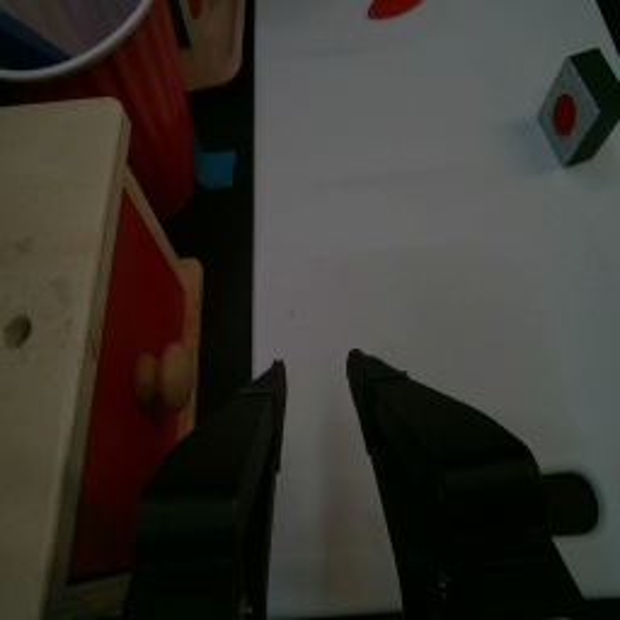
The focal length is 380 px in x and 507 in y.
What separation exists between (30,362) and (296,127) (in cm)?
20.1

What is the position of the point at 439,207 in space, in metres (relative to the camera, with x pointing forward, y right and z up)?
(0.234, 0.080, 0.049)

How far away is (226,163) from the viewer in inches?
10.20

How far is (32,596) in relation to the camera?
94 millimetres

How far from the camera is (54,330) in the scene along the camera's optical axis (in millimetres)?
114

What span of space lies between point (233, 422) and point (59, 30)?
21.8cm

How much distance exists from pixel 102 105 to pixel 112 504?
0.369 ft

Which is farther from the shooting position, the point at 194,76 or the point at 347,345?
the point at 194,76

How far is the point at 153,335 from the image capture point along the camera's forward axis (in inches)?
6.87

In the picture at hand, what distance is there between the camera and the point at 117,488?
5.40 inches

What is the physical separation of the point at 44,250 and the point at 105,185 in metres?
0.025

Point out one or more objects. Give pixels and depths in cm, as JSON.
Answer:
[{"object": "wooden box", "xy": [64, 291], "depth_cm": 11.8}]

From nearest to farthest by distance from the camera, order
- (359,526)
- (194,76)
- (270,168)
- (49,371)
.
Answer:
(49,371), (359,526), (270,168), (194,76)

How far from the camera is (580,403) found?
0.191 m

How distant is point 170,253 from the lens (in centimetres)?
20.2

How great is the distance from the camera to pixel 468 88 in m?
0.263

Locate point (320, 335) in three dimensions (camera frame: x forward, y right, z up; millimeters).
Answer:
(213, 5, -10)

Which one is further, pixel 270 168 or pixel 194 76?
pixel 194 76
